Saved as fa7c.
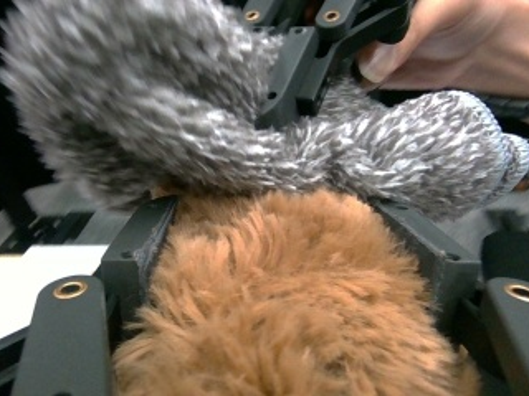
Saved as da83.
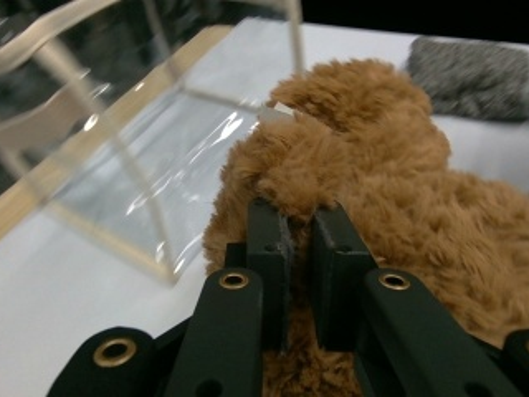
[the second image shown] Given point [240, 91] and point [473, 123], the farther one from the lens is point [240, 91].
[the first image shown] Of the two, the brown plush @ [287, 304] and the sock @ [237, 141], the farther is the sock.
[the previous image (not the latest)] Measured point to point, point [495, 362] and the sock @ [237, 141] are 72 mm apart.
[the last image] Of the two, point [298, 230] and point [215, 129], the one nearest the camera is point [298, 230].
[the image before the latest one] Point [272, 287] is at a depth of 72 mm.
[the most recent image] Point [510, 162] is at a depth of 358 mm.
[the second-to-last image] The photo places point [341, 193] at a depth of 105 mm.
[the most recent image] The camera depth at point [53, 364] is 281 mm.
